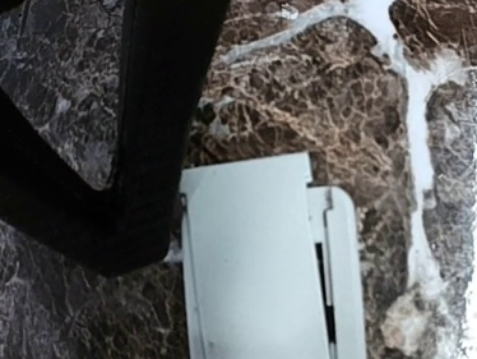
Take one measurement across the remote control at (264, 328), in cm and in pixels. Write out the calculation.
Physical span: about 3.5 cm
Endpoints: (189, 335), (363, 319)
Span in the image = sqrt((363 - 189)^2 + (335 - 319)^2) = 175 px
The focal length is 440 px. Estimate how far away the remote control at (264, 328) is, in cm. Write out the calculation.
Depth = focal length * physical span / span in the image = 440 * 3.5 / 175 = 8.8 cm
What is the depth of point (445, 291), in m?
0.10
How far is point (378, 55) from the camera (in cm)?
11.0
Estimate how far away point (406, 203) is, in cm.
10.3
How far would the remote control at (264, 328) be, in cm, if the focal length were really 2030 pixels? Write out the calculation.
Depth = focal length * physical span / span in the image = 2030 * 3.5 / 175 = 40.6 cm
